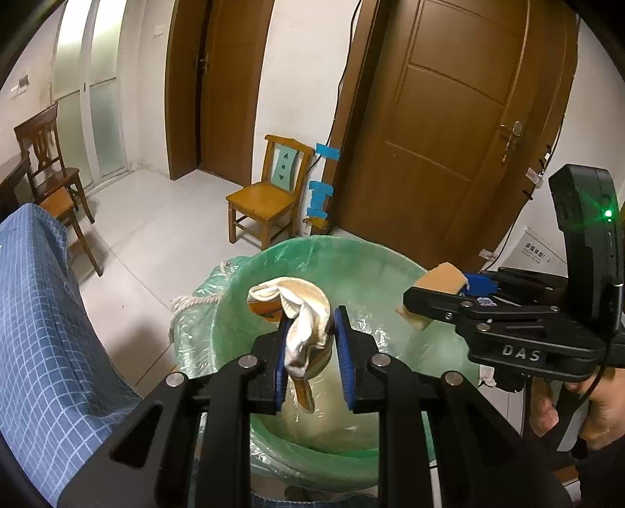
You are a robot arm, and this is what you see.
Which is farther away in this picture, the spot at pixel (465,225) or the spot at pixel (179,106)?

the spot at pixel (179,106)

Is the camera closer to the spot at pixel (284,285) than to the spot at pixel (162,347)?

yes

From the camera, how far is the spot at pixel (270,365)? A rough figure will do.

76 mm

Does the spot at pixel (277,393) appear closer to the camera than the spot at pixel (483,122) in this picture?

yes

